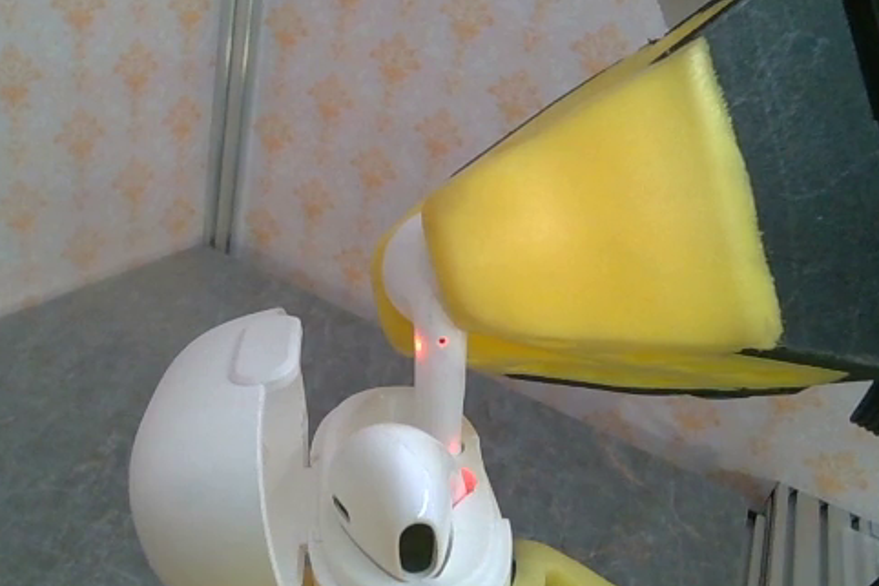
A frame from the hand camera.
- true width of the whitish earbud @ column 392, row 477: 1.2 cm
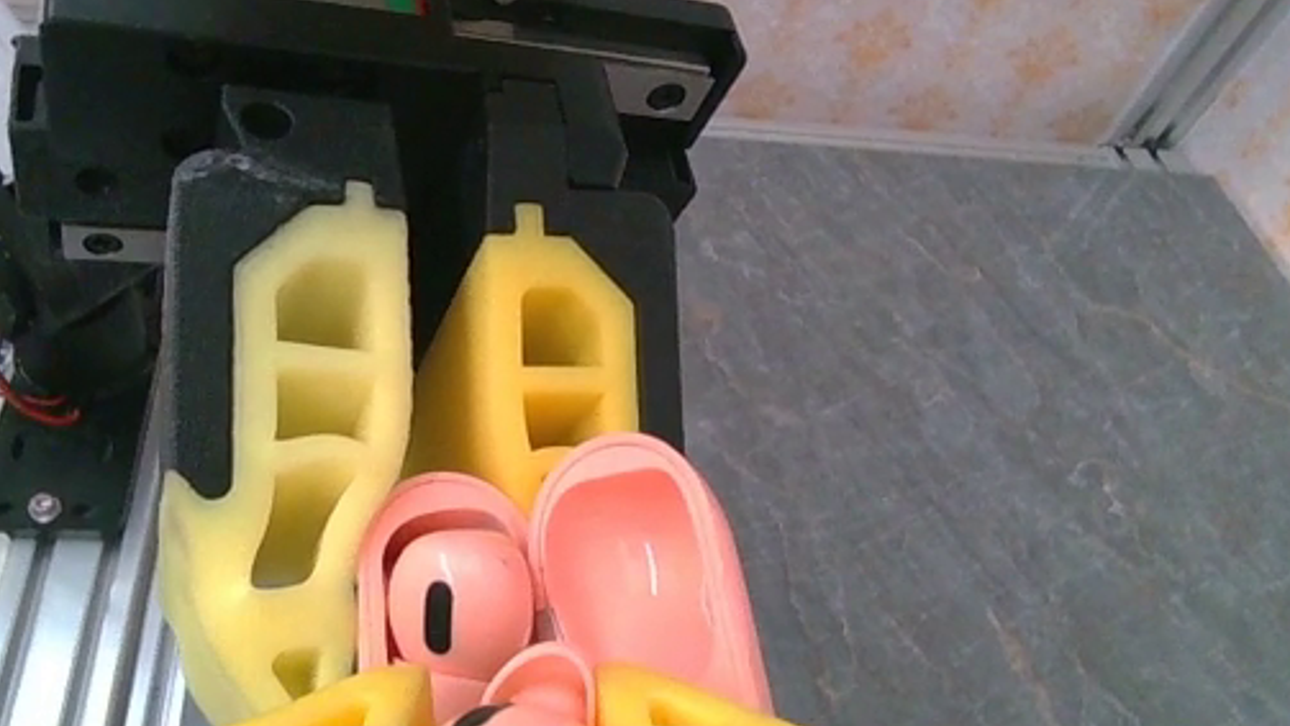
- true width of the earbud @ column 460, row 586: 1.5 cm
